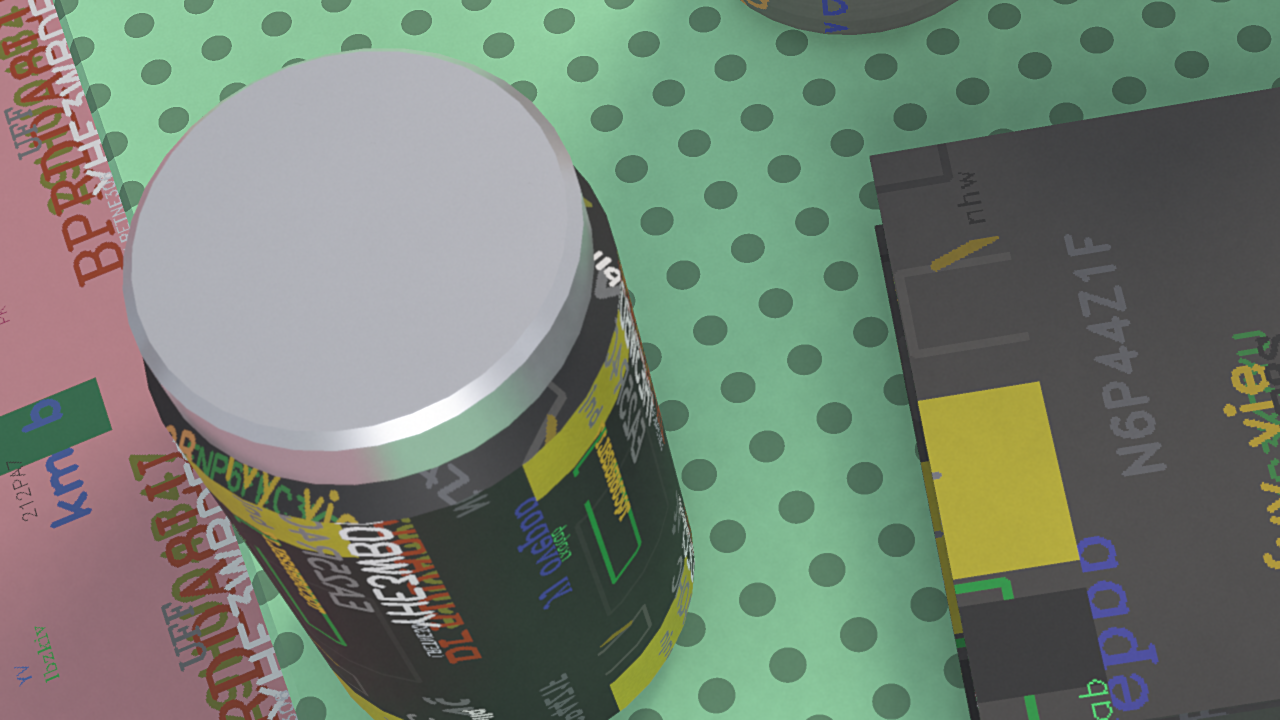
> Find the depth of the jar @ (417, 386). Reply in plain English.
The camera is 12.5 inches from the jar @ (417, 386).
> From point (286, 623), how far is the jar @ (417, 386)? Reply in plain English.
Roughly 5.7 inches.
> Tell which is farther away: point (1229, 221) or point (606, 505). Reply in plain English.
Looks like point (1229, 221).
> Which is closest to the camera between point (1005, 519) and point (195, 207)? Reply in plain English.
Point (195, 207) is the nearer one.
> From the camera, how far is point (1230, 159)? Reply in plain English.
Looks like 17.3 inches.
